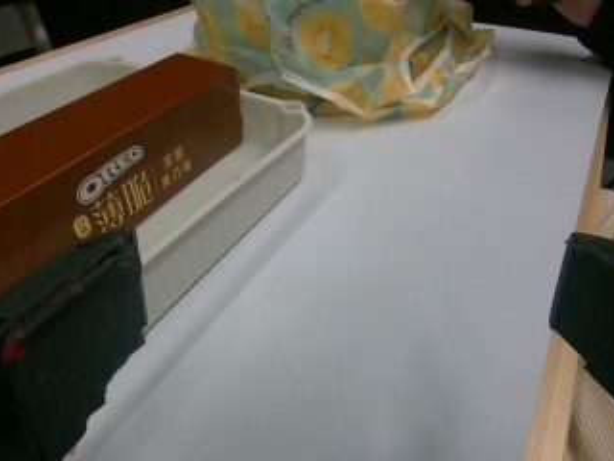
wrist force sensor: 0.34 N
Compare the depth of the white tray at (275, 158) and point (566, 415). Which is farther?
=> The white tray at (275, 158) is further away.
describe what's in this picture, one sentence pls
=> A brown Oreo box sits in an off-white tray on a white tabletop, with a crumpled fruit-print bag behind it and dark gripper fingers at both sides.
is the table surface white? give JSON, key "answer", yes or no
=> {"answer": "yes"}
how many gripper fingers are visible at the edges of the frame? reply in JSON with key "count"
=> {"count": 2}
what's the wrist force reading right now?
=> The wrist force sensor reads 0.34 N.
